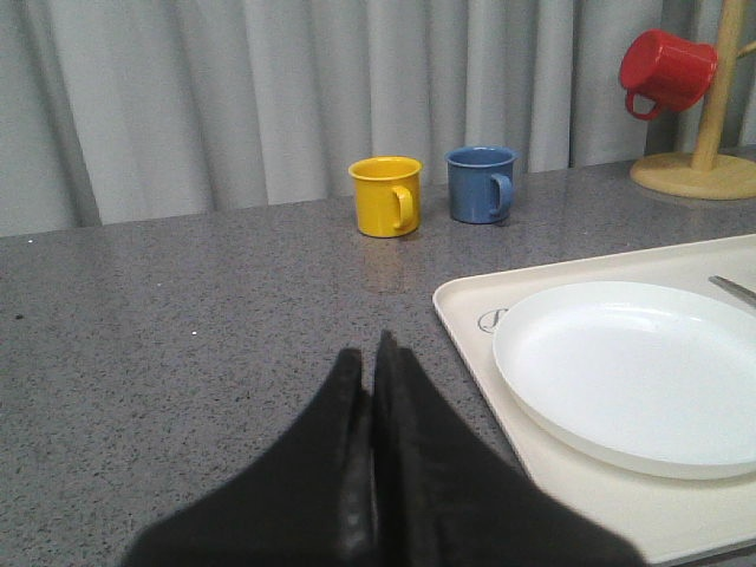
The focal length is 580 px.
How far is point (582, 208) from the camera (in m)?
0.66
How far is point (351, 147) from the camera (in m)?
0.74
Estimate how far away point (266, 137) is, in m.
0.70
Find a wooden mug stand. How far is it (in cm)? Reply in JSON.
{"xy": [708, 154], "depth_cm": 69.3}
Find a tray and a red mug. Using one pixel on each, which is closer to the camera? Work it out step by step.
Tray: at (468, 337), depth: about 43.2 cm
Red mug: at (664, 69), depth: about 61.3 cm
Compare the depths: 43.2 < 61.3
Closer to the camera: tray
